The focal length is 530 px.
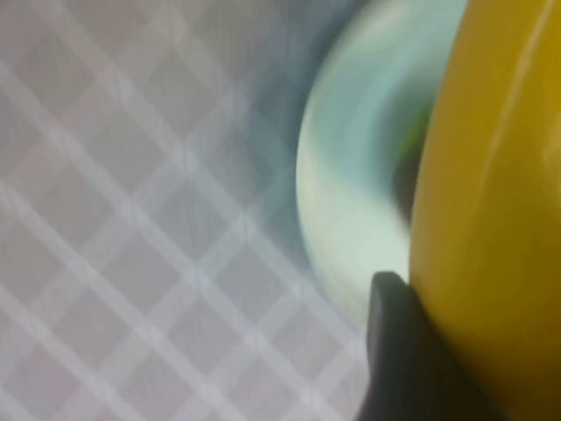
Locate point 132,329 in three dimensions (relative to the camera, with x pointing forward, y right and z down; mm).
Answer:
(288, -76, 61)

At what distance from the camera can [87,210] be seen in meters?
0.29

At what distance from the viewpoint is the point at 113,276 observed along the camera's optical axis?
28.9 cm

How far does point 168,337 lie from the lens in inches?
11.45

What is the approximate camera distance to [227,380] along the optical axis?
29.6 cm

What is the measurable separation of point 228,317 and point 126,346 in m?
0.06

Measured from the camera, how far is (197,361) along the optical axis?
29.3 centimetres

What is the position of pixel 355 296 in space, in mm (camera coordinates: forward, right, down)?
(309, 48, 47)

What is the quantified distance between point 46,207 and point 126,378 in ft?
0.33

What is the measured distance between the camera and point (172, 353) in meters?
0.29

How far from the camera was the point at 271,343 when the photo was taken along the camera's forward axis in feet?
1.00

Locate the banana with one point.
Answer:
(491, 192)

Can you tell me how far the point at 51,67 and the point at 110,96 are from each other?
34 mm

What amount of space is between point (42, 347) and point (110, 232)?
0.07 meters

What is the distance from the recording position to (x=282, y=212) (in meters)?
0.31
